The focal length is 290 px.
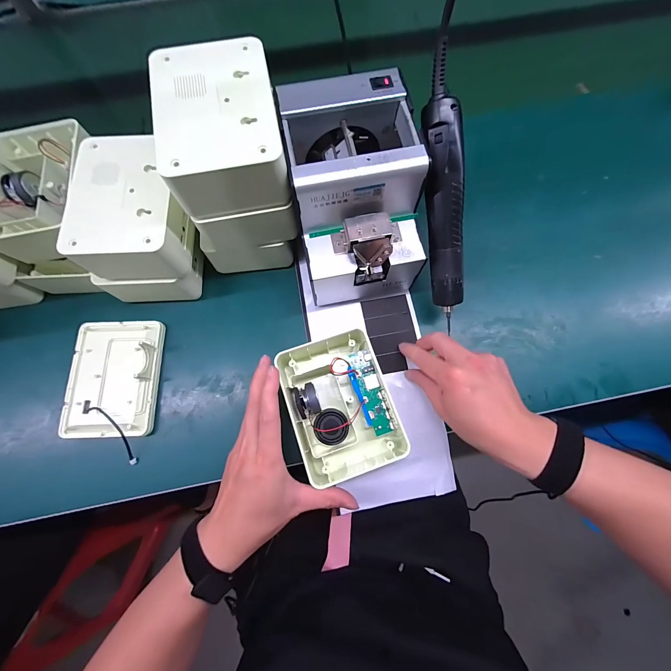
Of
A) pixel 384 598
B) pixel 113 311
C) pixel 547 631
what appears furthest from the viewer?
pixel 547 631

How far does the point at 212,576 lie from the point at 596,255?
0.58m

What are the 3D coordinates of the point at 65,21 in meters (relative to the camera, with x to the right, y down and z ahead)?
(-0.503, -0.585, 0.547)

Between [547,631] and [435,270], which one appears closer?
[435,270]

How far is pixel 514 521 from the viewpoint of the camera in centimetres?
102.6

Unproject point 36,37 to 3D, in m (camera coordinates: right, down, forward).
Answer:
(-0.570, -0.569, 0.560)

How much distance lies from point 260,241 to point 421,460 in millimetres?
310

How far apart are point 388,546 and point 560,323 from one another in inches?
14.22

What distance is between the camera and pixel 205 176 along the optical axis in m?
0.24

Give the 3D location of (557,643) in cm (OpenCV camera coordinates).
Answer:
(64.1, 89.2, 85.1)

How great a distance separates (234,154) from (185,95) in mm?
75

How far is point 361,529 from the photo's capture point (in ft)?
1.28

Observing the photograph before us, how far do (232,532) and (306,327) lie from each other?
222 mm

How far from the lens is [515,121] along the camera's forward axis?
0.47 m

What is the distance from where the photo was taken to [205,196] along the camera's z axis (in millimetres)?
262

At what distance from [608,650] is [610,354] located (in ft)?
3.24

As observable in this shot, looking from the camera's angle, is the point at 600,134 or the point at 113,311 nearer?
the point at 113,311

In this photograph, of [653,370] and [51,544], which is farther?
[51,544]

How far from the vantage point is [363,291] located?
381 mm

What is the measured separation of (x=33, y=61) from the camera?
1.954ft

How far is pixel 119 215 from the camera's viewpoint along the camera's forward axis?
0.29 m

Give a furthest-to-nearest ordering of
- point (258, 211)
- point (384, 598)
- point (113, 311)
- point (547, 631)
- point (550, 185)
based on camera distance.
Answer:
point (547, 631), point (550, 185), point (113, 311), point (384, 598), point (258, 211)

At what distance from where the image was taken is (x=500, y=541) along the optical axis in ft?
3.40
